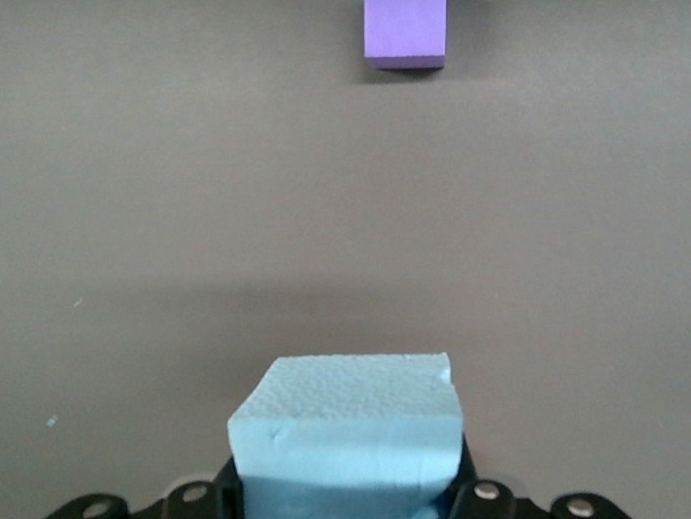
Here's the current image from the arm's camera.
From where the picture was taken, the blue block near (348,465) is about 14.4 centimeters away.
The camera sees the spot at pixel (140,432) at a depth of 57.3 centimeters.
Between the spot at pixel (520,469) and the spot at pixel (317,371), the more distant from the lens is the spot at pixel (520,469).
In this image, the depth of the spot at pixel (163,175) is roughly 50.5 centimeters.
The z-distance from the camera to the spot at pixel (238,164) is 49.0 centimeters.
